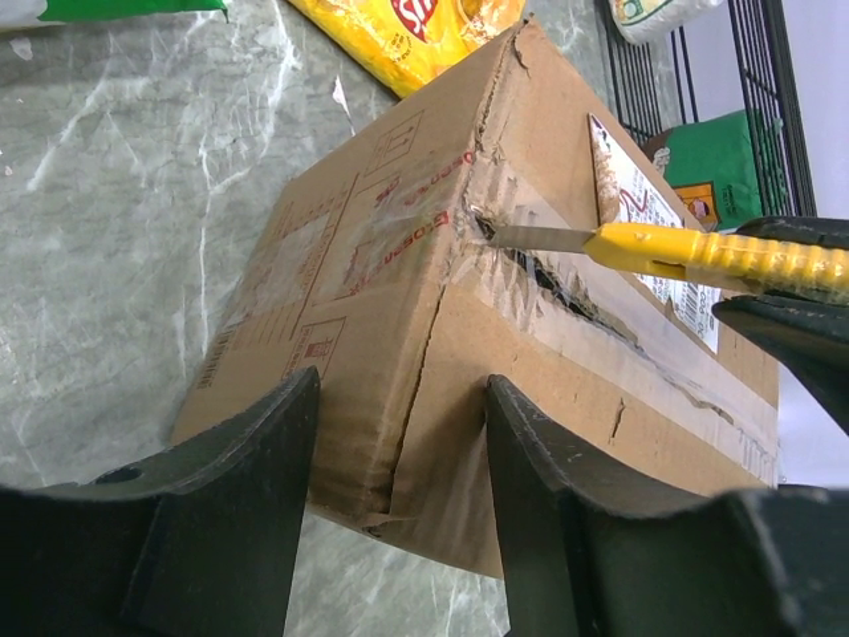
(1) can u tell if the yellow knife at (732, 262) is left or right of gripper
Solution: Pretty sure it's right.
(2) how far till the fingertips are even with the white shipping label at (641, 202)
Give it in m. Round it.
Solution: About 0.09 metres.
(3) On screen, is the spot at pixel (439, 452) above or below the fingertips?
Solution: The spot at pixel (439, 452) appears below the fingertips in the photo.
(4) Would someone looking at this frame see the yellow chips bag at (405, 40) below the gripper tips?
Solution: No.
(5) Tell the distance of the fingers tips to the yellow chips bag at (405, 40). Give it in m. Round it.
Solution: Roughly 0.30 metres.
